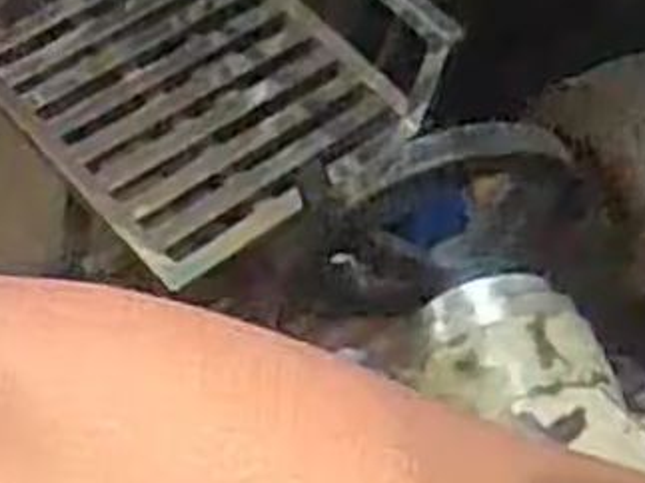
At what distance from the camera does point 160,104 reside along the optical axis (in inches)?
50.99

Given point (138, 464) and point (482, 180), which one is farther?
point (482, 180)

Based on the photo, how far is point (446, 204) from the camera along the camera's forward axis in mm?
769

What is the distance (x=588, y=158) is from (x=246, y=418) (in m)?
1.121

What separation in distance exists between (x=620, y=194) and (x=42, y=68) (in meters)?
0.612

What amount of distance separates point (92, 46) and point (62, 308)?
3.110 ft

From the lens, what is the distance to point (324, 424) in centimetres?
38.5

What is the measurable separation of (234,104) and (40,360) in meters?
0.974

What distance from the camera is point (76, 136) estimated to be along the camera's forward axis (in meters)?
1.259

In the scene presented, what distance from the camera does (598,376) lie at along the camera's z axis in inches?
27.65

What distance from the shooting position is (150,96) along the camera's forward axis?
1296 mm

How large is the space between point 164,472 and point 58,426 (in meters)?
0.031

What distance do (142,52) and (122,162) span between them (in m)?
0.121

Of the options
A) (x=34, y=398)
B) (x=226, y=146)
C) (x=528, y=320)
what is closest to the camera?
(x=34, y=398)

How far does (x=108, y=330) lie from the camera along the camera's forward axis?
378 millimetres

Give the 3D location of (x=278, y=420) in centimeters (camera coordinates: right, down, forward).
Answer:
(-1.2, 4.9, 38.1)

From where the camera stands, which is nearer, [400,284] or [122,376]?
[122,376]

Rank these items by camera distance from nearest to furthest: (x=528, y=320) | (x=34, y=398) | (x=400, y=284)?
(x=34, y=398)
(x=528, y=320)
(x=400, y=284)

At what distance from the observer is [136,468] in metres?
0.371

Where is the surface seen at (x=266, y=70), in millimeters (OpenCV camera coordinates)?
(-54, -165, 1334)

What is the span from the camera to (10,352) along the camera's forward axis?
14.21 inches

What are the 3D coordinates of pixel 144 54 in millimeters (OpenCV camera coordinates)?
(-170, -180, 1320)

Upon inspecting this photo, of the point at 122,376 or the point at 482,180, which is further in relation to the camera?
the point at 482,180
